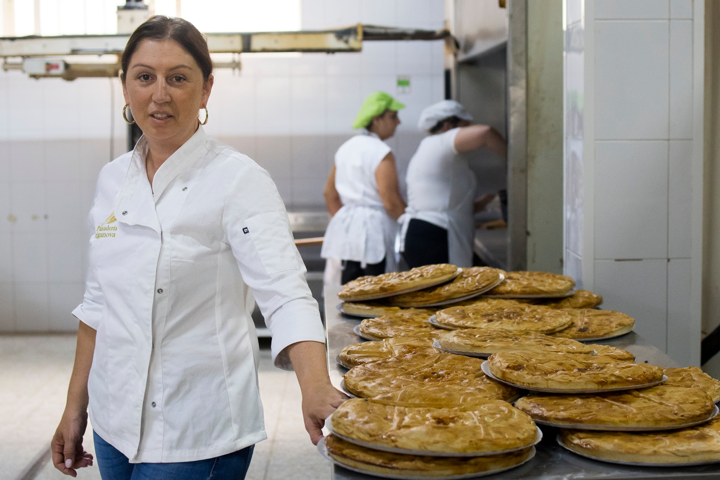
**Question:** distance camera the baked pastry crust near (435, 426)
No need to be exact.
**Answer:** 171 cm.

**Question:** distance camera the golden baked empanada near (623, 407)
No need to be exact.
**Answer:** 182 cm.

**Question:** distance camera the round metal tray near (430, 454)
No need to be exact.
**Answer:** 167 cm.

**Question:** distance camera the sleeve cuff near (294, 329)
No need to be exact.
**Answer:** 189 cm.

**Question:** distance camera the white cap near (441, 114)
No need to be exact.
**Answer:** 486 cm.

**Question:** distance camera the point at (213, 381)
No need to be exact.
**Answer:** 201 cm.

